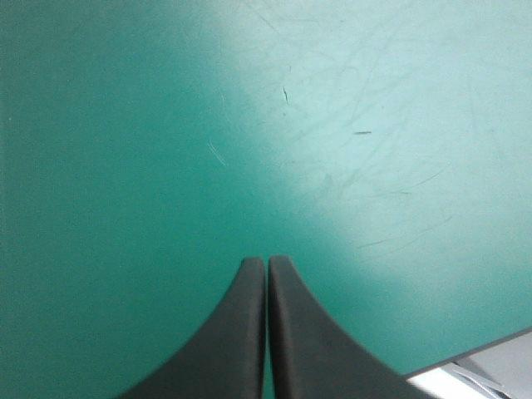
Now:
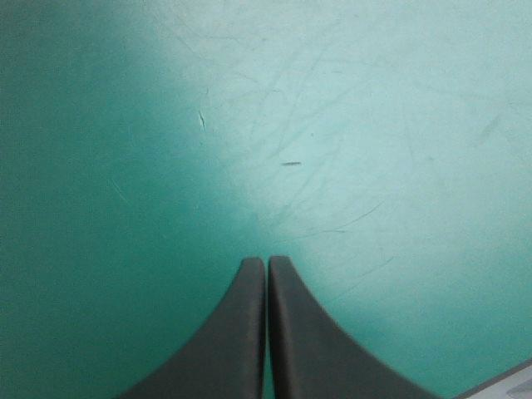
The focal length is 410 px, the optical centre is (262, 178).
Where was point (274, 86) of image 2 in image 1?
[350, 64]
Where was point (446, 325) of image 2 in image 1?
[498, 276]
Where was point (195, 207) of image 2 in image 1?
[278, 168]
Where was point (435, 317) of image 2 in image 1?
[488, 270]
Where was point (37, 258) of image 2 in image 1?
[150, 206]
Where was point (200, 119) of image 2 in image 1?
[283, 93]
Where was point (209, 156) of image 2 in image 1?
[291, 125]
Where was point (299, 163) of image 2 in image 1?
[370, 132]
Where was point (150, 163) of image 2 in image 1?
[240, 130]
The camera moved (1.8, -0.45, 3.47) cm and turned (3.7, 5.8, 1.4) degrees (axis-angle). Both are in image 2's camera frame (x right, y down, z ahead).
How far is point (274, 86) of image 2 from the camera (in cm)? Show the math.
Same point in image 1: (350, 64)
Lens distortion: small
Without the rotation = (350, 64) rotated by (-3.7, -5.8, -1.4) degrees = (304, 92)
Disparity in x = 304 - 274 = 30 px
Pixels from centre = 304 - 262 = 42 px
Depth = (focal length * move right - pixels from centre * move ahead) / disparity = (410 * 1.8 - 42 * 3.47) / 30 = (738 - 145.74) / 30 = 592.26 / 30 = 19.7 cm
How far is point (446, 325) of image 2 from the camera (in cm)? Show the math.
Same point in image 1: (498, 276)
Lens distortion: small
Without the rotation = (498, 276) rotated by (-3.7, -5.8, -1.4) degrees = (451, 294)
Disparity in y = 294 - 325 = -31 px
Pixels from centre = 294 - 178 = 116 px
Depth = (focal length * move down - pixels from centre * move ahead) / disparity = (410 * (-0.45) - 116 * 3.47) / (-31) = (-184.5 - 402.52) / (-31) = -587.02 / (-31) = 18.9 cm
